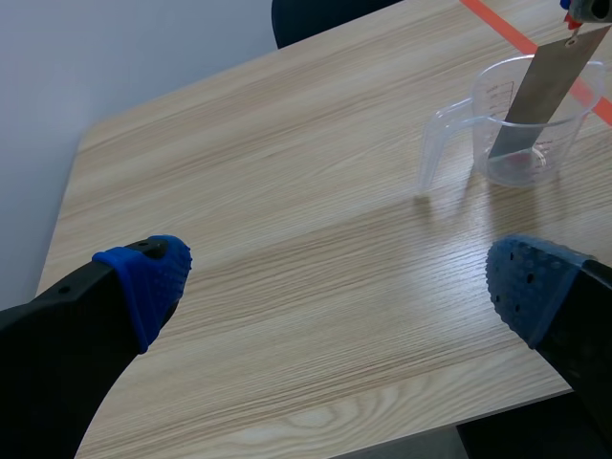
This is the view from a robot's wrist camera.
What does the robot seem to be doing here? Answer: It seems to be handling a flat metal strip at a clear plastic measuring jug, either putting it in or taking it out.
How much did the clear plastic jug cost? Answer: The photo gives no way to tell what the jug cost.
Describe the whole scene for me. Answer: A pale wood-grain table fills most of the view, with a clear plastic measuring jug near the right side and a flat grey metal strip slanting into it. Two dark gripper fingers with blue tips reach in from the left and right edges. A red-orange line runs across the table at the upper right, and a plain grey-blue surface and a dark object lie beyond the table.
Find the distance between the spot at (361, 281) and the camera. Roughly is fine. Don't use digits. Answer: thirty-four centimetres
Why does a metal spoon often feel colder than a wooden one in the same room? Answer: Metal conducts heat away from your hand faster than wood does, so it feels colder even at the same temperature.
